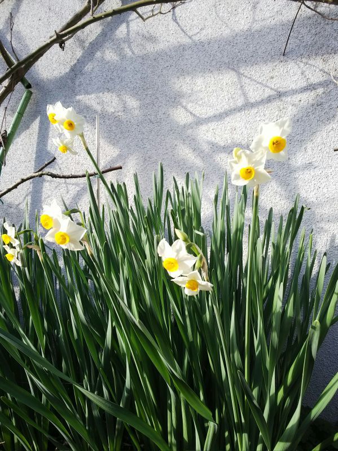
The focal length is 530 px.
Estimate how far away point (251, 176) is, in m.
0.69
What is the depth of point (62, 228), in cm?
76.0
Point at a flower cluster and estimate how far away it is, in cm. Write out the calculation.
Position in the image: (260, 154)
Endpoints: (235, 184), (289, 120)
Apparent span = √((289 − 235)² + (184 − 120)²) = 84 px
Real span ≈ 11.0 cm
Distance from the camera = focal length × real span ÷ apparent span = 530 × 11.0 ÷ 84 = 69.4 cm
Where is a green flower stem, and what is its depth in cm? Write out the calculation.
Position in the image: (249, 293)
Endpoints: (247, 425), (256, 185)
Apparent span = √((256 − 247)² + (425 − 185)²) = 240 px
Real span ≈ 33.9 cm
Distance from the camera = focal length × real span ÷ apparent span = 530 × 33.9 ÷ 240 = 74.9 cm
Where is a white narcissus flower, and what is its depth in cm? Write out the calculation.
Position in the image: (273, 139)
Endpoints: (266, 155), (284, 118)
Apparent span = √((284 − 266)² + (155 − 118)²) = 41 px
Real span ≈ 5.5 cm
Distance from the camera = focal length × real span ÷ apparent span = 530 × 5.5 ÷ 41 = 71.1 cm
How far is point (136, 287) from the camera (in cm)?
95.8
